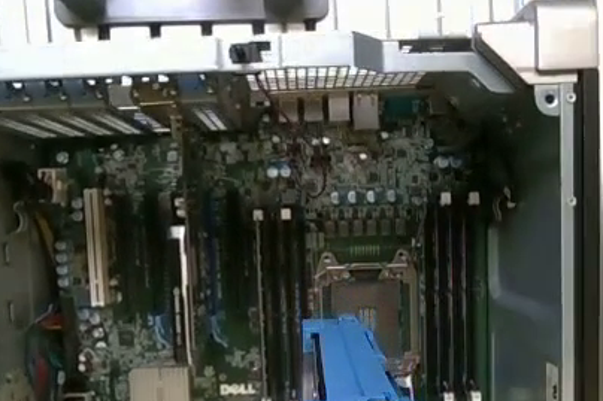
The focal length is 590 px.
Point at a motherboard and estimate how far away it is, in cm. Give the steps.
Location: (203, 242)
Edges: (63, 309), (482, 284)
Span in pixels = √((482 − 63)² + (309 − 284)²) = 420 px
True span ≈ 31.7 cm
Depth = focal length × true span / span in pixels = 590 × 31.7 / 420 = 44.5 cm
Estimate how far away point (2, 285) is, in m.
0.38
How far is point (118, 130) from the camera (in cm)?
41.2
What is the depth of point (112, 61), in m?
0.28
